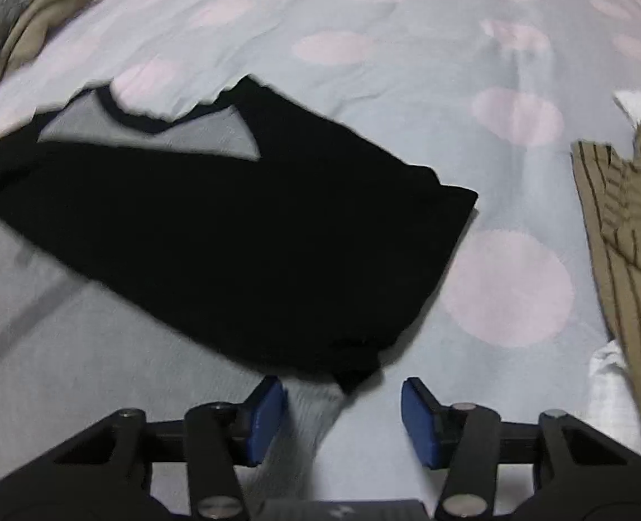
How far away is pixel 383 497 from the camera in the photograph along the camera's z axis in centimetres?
14.9

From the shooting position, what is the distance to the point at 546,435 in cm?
7.3

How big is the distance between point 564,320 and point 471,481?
156 mm

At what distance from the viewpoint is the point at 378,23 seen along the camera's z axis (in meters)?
0.37

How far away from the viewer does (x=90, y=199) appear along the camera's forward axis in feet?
0.82

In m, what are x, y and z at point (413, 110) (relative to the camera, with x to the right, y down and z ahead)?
(0.065, -0.108, 0.281)

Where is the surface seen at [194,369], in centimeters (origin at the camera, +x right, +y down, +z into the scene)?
(-5.9, 5.0, 18.2)

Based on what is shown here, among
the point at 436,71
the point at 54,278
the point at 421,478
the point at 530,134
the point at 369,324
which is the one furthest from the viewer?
the point at 436,71

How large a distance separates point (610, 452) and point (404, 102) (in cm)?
27.3

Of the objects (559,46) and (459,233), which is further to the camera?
(559,46)

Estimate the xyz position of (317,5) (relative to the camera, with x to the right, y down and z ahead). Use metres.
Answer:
(-0.007, -0.286, 0.406)

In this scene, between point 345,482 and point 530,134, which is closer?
point 345,482

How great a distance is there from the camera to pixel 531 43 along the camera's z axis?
340 mm

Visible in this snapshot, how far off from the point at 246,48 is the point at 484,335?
32.9 cm

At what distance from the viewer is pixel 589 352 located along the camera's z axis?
17.1 cm

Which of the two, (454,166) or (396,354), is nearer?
(396,354)

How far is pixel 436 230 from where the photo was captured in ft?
0.68

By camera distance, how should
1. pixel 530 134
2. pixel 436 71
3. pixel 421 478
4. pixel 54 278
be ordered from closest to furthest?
pixel 421 478 → pixel 54 278 → pixel 530 134 → pixel 436 71

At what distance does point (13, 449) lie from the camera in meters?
0.17

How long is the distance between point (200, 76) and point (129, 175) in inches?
5.27

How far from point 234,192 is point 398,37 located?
23.8 centimetres

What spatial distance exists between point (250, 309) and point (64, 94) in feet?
1.17

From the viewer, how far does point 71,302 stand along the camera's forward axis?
21.1 centimetres
